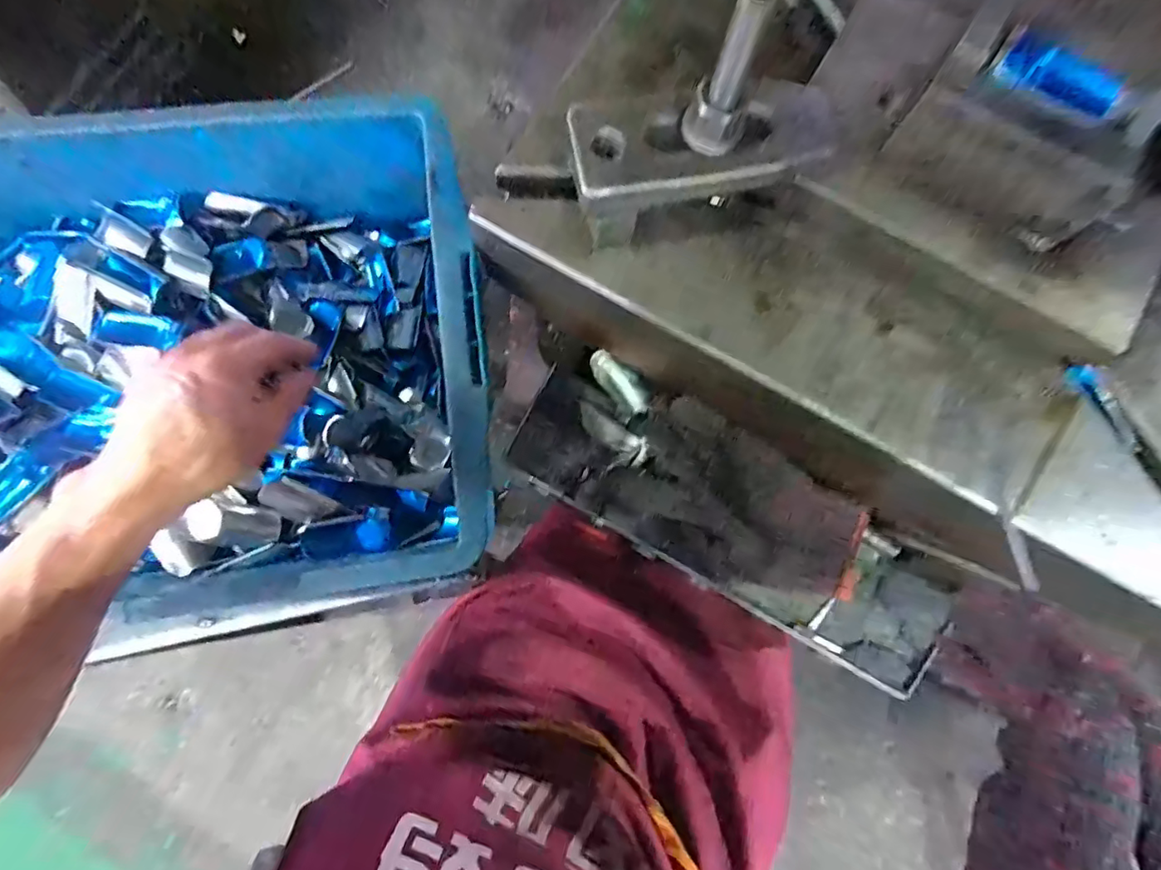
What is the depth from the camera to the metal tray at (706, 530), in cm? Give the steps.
Edges: (534, 394), (944, 632)
True size parallel to the image plane ~ 40.1 cm
Size in the image = sqrt((944 - 534)**2 + (632 - 394)**2) = 474 px
Focal length ~ 550 px
Depth = focal length * true size / size in the image = 550 * 40.1 / 474 = 46.5 cm
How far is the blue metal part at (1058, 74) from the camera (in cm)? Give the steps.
Edges: (1003, 50), (1116, 107)
True size parallel to the image plane ~ 6.8 cm
Size in the image = sqrt((1116 - 1003)**2 + (107 - 50)**2) = 127 px
Depth = focal length * true size / size in the image = 550 * 6.8 / 127 = 29.4 cm
